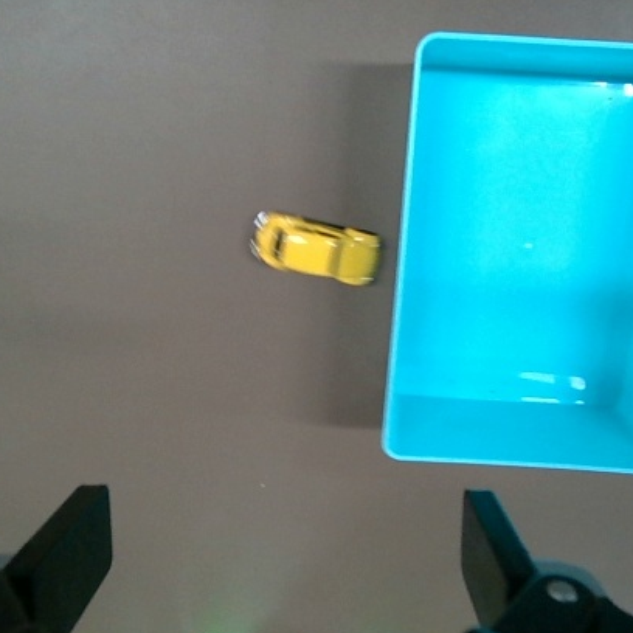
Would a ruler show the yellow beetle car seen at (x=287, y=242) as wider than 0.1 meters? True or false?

false

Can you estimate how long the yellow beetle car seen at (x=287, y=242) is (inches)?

4.4 inches

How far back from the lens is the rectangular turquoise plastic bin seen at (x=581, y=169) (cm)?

51.2 centimeters

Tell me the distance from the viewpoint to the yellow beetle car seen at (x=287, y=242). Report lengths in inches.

20.1 inches

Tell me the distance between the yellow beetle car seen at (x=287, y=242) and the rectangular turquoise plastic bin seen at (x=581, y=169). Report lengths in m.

0.258 meters

